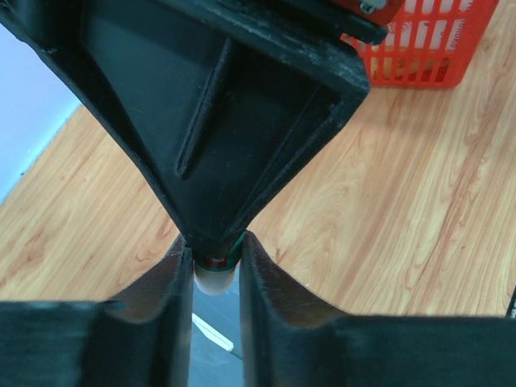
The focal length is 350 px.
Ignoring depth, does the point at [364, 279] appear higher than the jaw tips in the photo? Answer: no
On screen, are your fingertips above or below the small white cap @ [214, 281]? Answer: above
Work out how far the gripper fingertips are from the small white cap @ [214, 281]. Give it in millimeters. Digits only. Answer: 22
